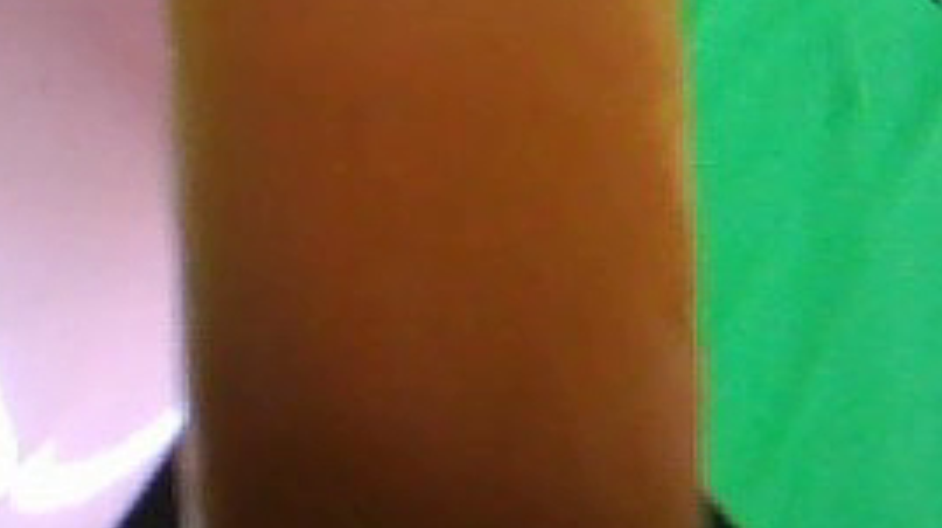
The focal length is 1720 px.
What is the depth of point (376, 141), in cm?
6.3
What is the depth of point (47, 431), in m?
0.19
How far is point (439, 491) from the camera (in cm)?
6.5
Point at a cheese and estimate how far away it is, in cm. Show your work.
Position in the image: (446, 515)
Edge pixels: (184, 257), (688, 241)
Span in the image = √((688 − 184)² + (257 − 241)²) = 504 px
Actual span ≈ 1.9 cm
Distance = focal length × actual span / span in the image = 1720 × 1.9 / 504 = 6.5 cm
